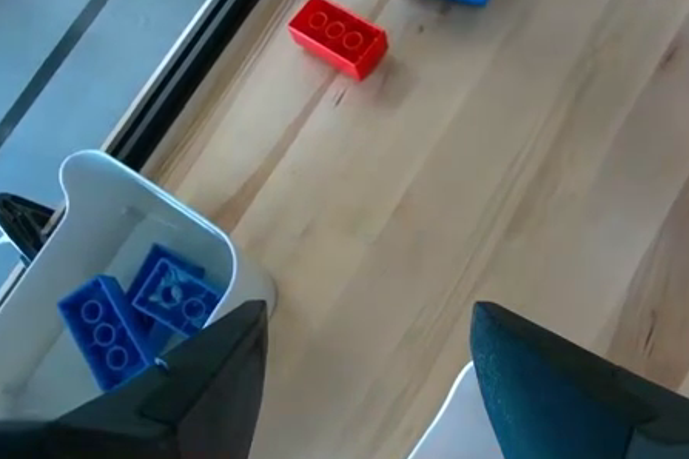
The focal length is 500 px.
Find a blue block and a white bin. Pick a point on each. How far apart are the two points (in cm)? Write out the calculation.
Blue block: pixel (97, 311), depth: about 30.7 cm
White bin: pixel (22, 376), depth: about 34.1 cm
Offset across the image: about 8.5 cm
Depth offset = 34.1 - 30.7 = 3.4 cm
Straight-line distance = sqrt(offset across the image^2 + depth offset^2) = sqrt(8.5^2 + 3.4^2) = 9.2 cm
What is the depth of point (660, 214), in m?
0.277
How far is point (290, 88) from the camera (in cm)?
36.1
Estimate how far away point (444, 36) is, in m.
0.341
